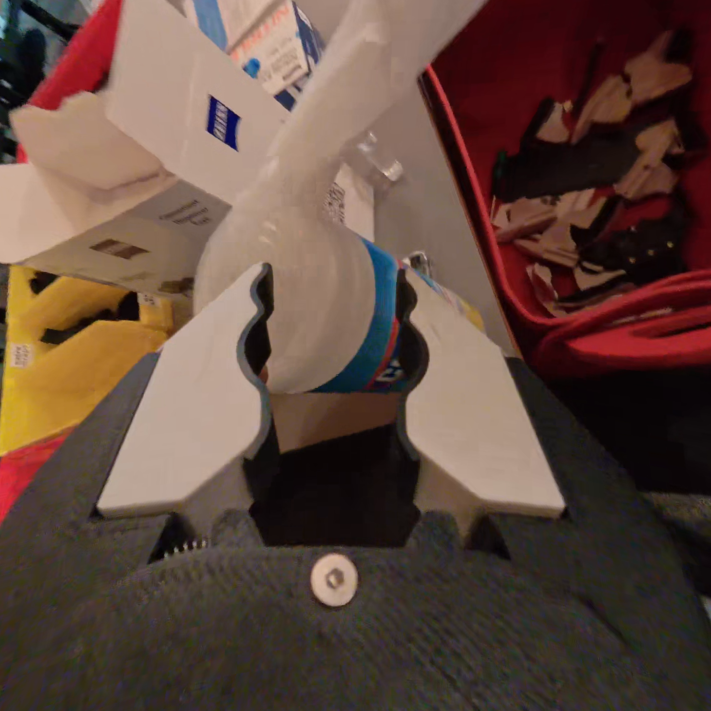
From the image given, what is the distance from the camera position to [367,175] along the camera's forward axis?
39.1 cm

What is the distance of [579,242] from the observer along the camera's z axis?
506 millimetres

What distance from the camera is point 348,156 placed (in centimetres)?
39.5

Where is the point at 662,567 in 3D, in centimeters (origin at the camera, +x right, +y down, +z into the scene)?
(4.3, 2.9, 6.1)

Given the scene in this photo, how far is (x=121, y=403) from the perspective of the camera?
0.08 metres

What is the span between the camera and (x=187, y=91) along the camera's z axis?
0.655ft

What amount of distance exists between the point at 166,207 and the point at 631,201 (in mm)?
549

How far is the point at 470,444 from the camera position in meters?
0.08

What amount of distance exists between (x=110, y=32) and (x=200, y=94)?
27.33 inches

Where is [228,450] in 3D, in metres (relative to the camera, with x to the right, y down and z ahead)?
(-0.023, 0.016, 0.072)

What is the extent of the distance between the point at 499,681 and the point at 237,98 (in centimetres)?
28.7

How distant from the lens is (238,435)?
0.246ft

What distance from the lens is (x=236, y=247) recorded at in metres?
0.15

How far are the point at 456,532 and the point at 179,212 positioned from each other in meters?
0.24

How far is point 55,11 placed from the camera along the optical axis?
3034 millimetres

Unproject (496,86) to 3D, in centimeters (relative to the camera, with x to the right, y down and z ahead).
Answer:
(20.7, -40.1, 54.6)
